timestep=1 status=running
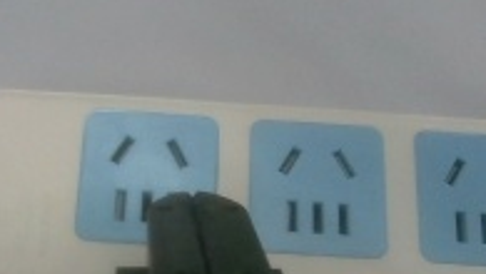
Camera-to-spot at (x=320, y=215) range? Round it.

14 centimetres

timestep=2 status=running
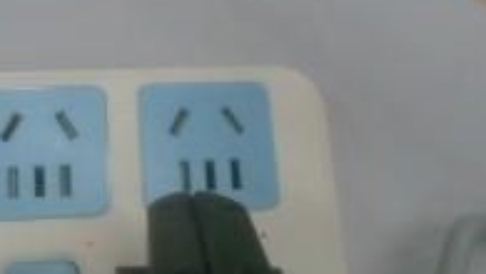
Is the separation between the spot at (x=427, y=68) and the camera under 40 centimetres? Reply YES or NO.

YES

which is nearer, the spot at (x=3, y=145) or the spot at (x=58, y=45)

the spot at (x=3, y=145)

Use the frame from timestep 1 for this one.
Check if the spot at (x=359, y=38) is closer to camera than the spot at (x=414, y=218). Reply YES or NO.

NO

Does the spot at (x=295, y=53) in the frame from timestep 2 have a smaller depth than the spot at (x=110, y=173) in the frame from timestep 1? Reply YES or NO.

NO

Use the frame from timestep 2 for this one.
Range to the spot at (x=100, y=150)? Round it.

13 centimetres

